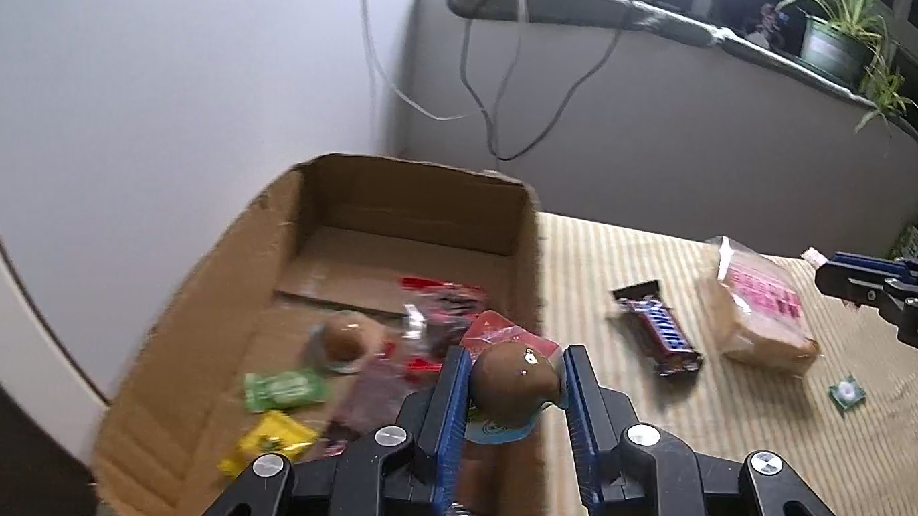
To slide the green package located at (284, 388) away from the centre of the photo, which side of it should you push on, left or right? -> right
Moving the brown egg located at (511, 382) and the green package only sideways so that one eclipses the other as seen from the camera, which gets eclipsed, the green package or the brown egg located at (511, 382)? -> the green package
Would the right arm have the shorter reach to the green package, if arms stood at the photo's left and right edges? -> no
